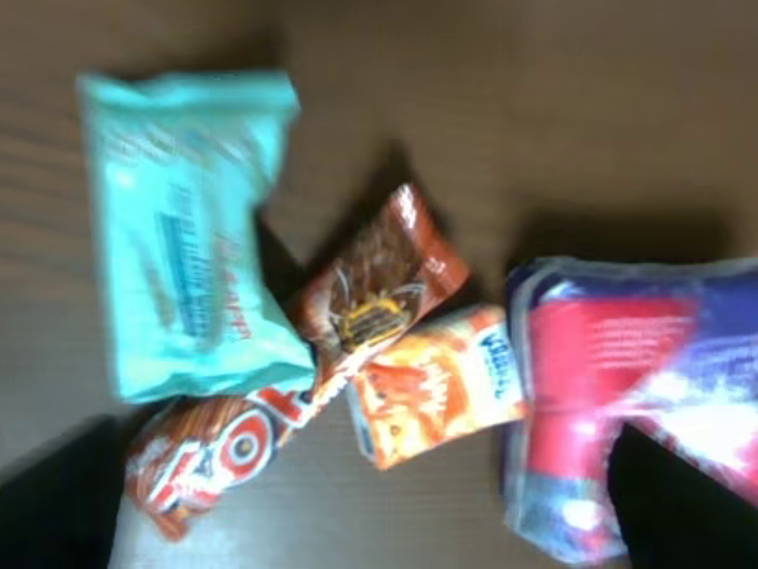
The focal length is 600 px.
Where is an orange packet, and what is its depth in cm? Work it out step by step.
Location: (438, 386)
Edges: (355, 415), (513, 356)
Apparent size = sqrt((513 - 355)^2 + (415 - 356)^2) = 169 px
Real size: about 7.3 cm
Distance = focal length * real size / apparent size = 600 * 7.3 / 169 = 25.9 cm
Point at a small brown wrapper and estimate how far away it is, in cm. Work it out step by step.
Location: (206, 445)
Edges: (141, 508), (436, 231)
Apparent size = sqrt((436 - 141)^2 + (508 - 231)^2) = 405 px
Real size: about 16.5 cm
Distance = focal length * real size / apparent size = 600 * 16.5 / 405 = 24.4 cm
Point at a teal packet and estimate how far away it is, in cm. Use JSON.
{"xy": [186, 130], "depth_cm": 21.9}
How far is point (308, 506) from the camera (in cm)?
27.8
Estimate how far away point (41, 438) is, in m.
0.25
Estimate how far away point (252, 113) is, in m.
0.22
